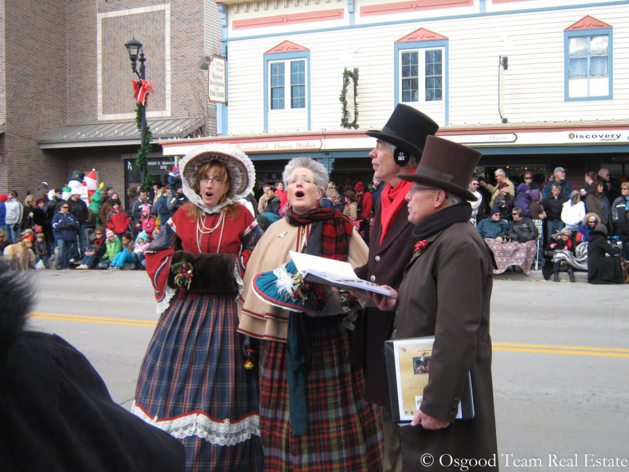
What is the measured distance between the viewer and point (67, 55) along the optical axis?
1003 inches

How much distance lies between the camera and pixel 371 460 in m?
3.46

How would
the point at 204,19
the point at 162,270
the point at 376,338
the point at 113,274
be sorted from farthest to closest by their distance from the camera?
the point at 204,19 > the point at 113,274 > the point at 162,270 > the point at 376,338

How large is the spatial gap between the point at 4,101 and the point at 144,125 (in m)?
11.3

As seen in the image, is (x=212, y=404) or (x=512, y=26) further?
(x=512, y=26)

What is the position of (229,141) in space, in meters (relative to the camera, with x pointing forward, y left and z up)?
(18.36, 2.71, 3.00)

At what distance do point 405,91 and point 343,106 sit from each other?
196 centimetres

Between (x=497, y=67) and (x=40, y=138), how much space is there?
18612mm

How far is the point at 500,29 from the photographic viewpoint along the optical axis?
16.4 metres

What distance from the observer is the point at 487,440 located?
2.31 metres

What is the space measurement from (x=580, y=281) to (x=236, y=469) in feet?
33.1

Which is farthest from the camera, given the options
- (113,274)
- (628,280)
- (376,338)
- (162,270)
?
(113,274)

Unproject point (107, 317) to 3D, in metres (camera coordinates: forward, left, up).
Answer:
(9.04, 3.24, -1.28)

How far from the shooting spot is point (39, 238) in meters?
16.6

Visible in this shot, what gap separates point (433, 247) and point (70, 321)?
7714mm

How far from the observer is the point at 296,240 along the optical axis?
12.1ft

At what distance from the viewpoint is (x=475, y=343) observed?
88.7 inches

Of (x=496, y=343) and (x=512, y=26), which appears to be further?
(x=512, y=26)

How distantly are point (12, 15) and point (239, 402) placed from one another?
24.9 metres

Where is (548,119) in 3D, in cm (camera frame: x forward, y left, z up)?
(1627, -661, 328)

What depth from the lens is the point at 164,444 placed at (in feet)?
4.08

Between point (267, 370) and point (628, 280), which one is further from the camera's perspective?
point (628, 280)

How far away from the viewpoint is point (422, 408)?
87.8 inches
